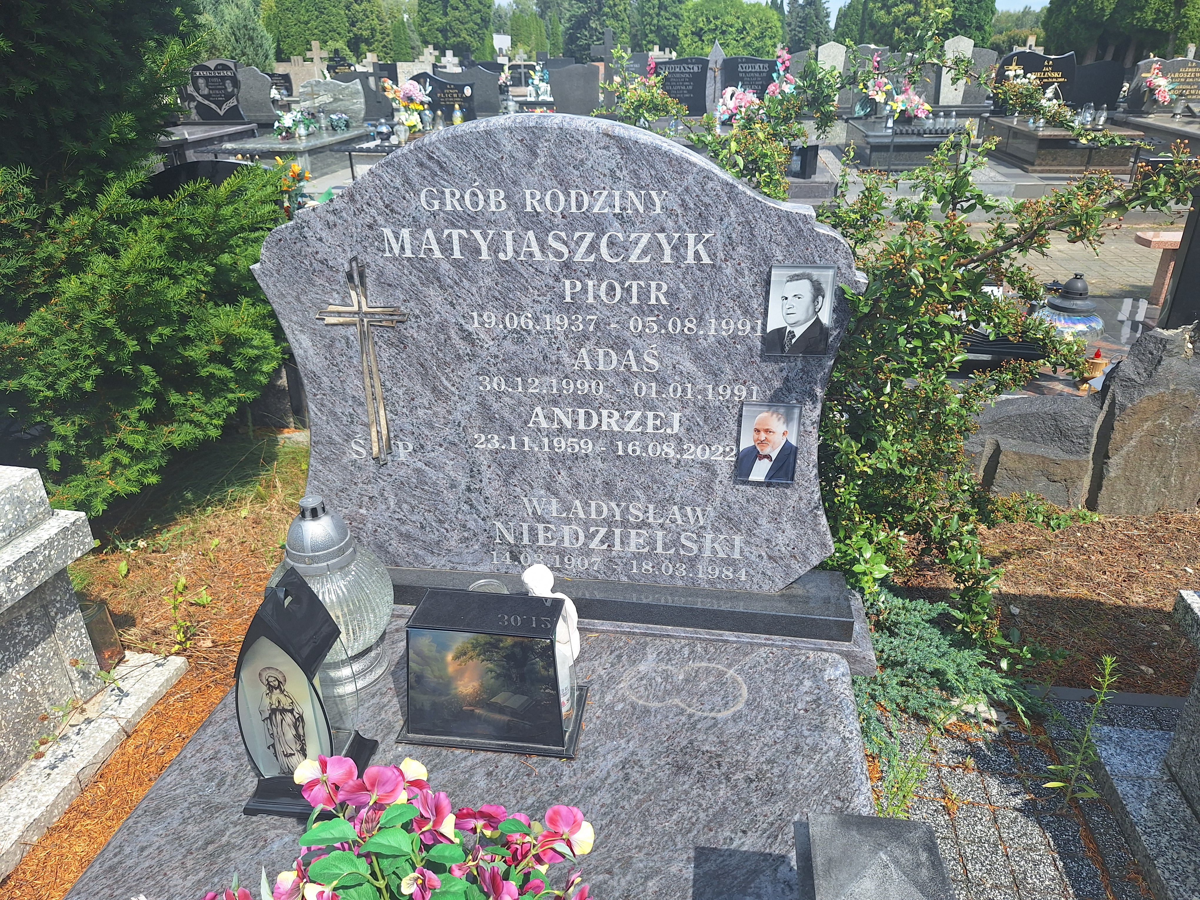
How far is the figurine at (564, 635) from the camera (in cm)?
140.0
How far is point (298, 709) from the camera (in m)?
1.075
